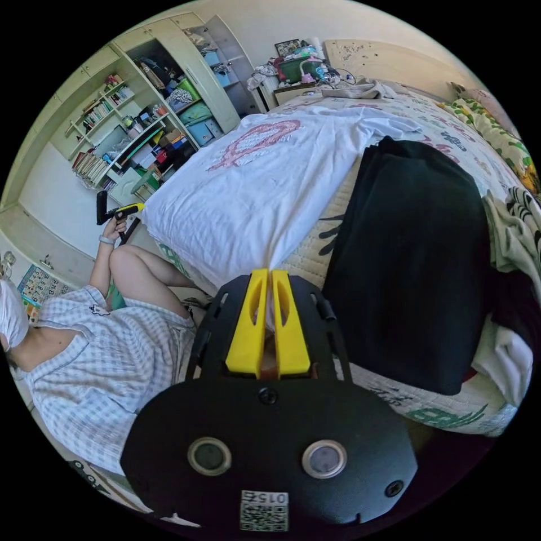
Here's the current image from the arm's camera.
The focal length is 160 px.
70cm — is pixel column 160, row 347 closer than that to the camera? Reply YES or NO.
YES.
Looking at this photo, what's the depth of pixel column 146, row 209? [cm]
Looks like 37.4cm.
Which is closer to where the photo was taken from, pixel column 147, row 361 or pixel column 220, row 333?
That would be pixel column 220, row 333.
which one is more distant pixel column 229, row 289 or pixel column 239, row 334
The farther one is pixel column 229, row 289.
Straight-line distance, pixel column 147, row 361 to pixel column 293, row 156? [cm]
About 49.8cm apart.
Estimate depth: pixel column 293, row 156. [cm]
About 22.5cm from the camera.
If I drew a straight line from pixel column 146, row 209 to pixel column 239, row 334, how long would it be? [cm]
The distance is about 51.8cm.
